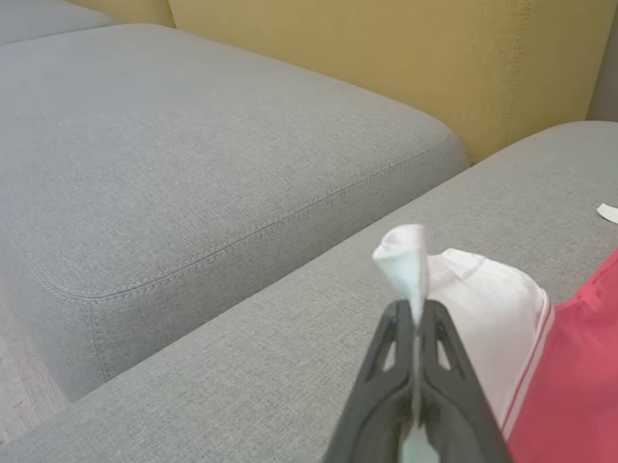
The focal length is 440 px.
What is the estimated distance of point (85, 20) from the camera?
143.4 cm

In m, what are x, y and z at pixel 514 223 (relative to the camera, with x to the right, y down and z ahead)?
(0.169, -0.008, 0.340)

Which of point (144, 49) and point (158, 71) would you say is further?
point (144, 49)

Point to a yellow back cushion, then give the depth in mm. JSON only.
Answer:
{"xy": [377, 28], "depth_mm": 739}

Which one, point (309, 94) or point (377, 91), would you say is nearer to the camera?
point (309, 94)

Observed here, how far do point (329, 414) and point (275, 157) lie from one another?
36.5 cm

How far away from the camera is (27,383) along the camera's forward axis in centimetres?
77.8

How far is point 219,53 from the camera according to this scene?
946 millimetres

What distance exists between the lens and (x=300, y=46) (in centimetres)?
92.7

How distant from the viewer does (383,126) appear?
597 millimetres

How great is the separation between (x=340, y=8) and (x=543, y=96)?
0.38 m

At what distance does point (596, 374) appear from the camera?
0.20m

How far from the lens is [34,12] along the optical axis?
5.109 feet

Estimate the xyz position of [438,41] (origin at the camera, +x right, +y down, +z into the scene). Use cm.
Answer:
(19.1, -28.3, 65.1)

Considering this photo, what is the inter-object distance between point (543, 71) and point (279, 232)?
45.6 cm

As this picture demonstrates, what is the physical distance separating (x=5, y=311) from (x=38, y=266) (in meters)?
0.58

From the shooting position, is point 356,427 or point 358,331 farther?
point 358,331

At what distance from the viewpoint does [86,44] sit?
3.417 ft
